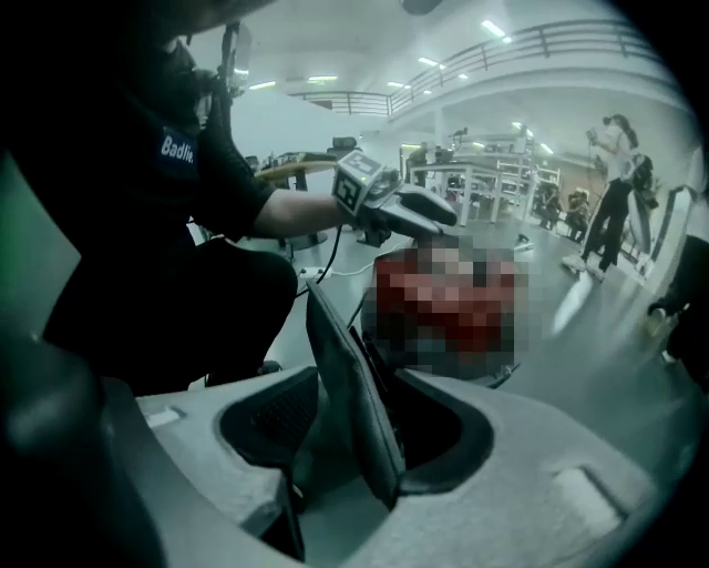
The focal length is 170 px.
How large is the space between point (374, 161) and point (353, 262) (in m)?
0.89

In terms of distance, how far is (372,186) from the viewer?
0.23 meters

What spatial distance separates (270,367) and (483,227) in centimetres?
234.8

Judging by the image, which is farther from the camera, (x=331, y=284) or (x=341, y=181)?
(x=331, y=284)

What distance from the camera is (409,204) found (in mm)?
264

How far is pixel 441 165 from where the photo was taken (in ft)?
5.09

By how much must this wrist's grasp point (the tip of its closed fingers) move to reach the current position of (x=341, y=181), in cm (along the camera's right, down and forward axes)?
(-1.7, -21.5, 13.2)

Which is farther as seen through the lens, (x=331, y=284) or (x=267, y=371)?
(x=331, y=284)

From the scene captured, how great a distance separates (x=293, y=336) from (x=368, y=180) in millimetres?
641

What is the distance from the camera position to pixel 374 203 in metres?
0.24

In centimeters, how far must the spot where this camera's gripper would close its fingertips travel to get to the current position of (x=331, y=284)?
83.8

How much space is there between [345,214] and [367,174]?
0.09 metres

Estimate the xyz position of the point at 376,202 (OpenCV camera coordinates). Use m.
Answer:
(0.030, -0.124, 0.239)

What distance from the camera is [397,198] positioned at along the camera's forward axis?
240mm

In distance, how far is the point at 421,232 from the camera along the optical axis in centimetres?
22.8

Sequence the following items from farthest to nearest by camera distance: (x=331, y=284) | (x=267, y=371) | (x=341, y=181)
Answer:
(x=331, y=284)
(x=267, y=371)
(x=341, y=181)

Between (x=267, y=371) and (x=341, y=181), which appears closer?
(x=341, y=181)

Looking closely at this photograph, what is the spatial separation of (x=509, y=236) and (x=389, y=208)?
2046 mm

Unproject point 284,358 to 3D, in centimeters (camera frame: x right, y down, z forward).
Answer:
(-27.4, 28.3, 57.2)

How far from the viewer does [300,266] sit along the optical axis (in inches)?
45.30

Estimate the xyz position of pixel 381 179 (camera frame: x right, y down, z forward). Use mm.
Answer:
(40, -168, 241)

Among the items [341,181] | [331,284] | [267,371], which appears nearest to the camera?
[341,181]

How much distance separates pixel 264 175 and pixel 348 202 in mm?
1153

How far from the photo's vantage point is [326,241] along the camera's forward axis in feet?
5.11

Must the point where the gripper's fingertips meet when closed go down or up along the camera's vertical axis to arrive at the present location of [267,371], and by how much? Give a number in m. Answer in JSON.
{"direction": "down", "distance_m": 0.237}

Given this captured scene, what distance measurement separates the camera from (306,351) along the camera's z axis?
1.962ft
